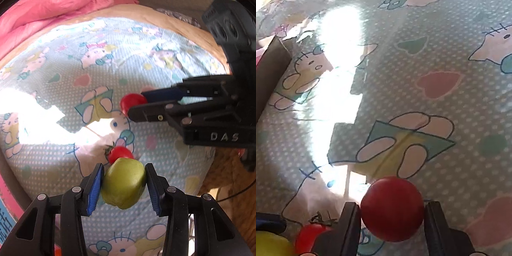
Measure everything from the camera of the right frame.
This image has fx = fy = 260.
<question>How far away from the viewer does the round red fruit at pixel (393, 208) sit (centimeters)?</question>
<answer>10.9 centimeters</answer>
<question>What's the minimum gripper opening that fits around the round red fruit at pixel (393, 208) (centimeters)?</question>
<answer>2.9 centimeters</answer>
